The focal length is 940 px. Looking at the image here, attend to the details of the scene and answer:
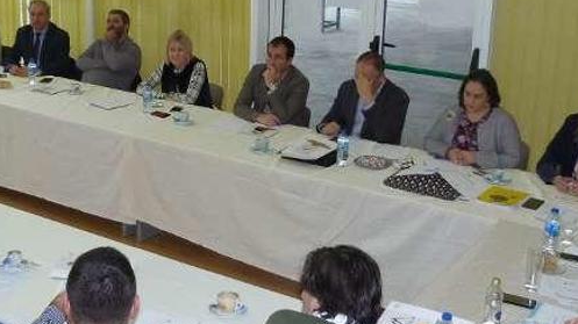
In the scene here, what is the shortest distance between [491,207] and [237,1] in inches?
136

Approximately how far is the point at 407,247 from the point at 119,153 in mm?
1847

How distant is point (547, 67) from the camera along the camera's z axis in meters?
6.08

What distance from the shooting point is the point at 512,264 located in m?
3.65

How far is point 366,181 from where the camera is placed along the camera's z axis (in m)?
4.52

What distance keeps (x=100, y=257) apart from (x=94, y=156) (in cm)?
325

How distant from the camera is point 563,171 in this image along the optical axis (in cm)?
486

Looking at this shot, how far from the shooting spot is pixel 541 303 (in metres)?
3.28

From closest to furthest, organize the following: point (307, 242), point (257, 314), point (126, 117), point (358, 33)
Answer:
point (257, 314)
point (307, 242)
point (126, 117)
point (358, 33)

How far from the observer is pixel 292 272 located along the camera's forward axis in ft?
15.9

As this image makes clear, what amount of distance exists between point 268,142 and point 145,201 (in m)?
0.82

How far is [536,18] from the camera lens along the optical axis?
6.06m

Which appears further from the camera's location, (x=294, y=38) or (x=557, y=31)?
(x=294, y=38)

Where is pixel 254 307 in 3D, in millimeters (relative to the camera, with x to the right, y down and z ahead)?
(-115, 483, 3091)

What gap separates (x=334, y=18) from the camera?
698 centimetres

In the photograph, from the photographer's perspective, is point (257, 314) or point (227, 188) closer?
point (257, 314)

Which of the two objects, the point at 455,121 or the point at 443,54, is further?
the point at 443,54

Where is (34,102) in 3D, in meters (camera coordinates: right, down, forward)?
(-1.60, -0.38, 5.80)

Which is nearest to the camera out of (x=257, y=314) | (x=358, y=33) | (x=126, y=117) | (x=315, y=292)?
(x=315, y=292)

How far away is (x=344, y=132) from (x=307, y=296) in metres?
3.30

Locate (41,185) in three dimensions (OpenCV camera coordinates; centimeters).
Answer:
(-155, 14, 575)

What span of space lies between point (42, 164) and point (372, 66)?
2.09 m

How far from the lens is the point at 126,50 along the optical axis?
680 centimetres
